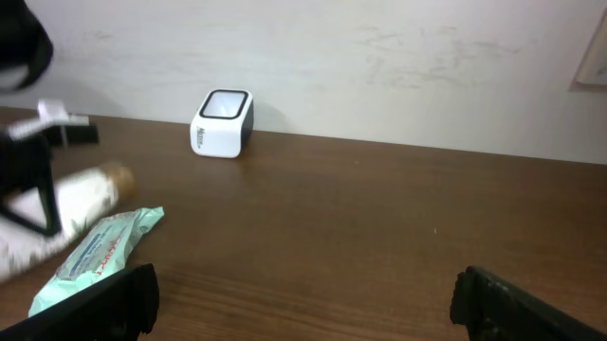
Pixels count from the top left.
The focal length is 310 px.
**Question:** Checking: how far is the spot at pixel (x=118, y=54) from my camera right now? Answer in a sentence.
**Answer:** I'd estimate 63.7 centimeters.

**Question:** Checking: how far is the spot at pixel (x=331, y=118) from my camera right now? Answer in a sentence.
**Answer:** I'd estimate 61.5 centimeters.

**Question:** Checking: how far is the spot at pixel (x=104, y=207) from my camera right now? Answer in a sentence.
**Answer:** I'd estimate 34.9 centimeters.

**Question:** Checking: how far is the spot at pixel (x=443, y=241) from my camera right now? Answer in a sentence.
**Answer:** I'd estimate 36.7 centimeters.

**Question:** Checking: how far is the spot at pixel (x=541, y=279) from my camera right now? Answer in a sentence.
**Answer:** I'd estimate 31.8 centimeters.

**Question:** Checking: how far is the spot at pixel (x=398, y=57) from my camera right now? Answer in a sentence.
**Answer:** I'd estimate 53.8 centimeters.

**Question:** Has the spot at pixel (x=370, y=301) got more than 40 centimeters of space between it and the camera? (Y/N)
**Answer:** N.

